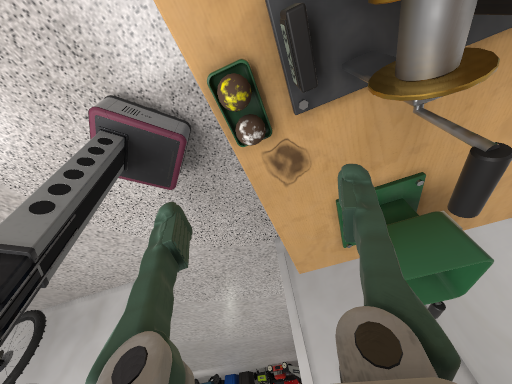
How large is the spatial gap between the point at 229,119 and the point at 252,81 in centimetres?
6.1

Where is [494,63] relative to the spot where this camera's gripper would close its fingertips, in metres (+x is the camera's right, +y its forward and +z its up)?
(0.158, 0.000, 0.093)

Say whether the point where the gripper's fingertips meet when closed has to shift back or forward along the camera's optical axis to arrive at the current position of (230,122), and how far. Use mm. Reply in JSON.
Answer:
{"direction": "forward", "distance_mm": 165}

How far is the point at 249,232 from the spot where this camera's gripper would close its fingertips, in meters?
1.87

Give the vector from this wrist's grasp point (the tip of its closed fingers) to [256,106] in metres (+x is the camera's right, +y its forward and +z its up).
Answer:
(-0.001, 0.156, 0.130)

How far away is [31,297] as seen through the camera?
1.812 feet

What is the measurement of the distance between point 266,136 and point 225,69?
4.18 inches

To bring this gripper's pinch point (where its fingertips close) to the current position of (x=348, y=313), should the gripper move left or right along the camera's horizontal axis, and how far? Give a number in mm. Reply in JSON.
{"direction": "right", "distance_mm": 22}

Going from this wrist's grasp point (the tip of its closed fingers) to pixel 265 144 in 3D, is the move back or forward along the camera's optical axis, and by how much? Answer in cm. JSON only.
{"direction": "forward", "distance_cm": 20.1}

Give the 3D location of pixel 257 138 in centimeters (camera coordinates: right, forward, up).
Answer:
(0.2, 27.9, 7.4)

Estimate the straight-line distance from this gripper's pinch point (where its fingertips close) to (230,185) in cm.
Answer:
143.0

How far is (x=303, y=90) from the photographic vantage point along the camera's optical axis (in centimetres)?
24.1

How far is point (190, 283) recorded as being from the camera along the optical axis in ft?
8.36

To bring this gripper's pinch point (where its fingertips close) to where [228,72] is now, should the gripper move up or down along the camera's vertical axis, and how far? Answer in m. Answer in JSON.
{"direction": "up", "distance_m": 0.160}

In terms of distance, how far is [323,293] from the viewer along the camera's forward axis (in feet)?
5.16

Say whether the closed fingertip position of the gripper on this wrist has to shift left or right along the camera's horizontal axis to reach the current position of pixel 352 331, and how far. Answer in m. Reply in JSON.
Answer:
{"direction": "right", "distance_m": 0.022}

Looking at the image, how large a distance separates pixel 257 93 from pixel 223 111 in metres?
0.05

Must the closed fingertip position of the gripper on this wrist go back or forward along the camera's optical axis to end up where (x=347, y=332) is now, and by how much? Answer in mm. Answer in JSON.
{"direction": "back", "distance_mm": 86}

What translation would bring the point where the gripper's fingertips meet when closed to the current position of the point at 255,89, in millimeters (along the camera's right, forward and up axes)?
(-3, 137, 145)

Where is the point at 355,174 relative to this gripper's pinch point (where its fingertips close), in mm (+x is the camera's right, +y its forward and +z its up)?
(52, -26, 16)
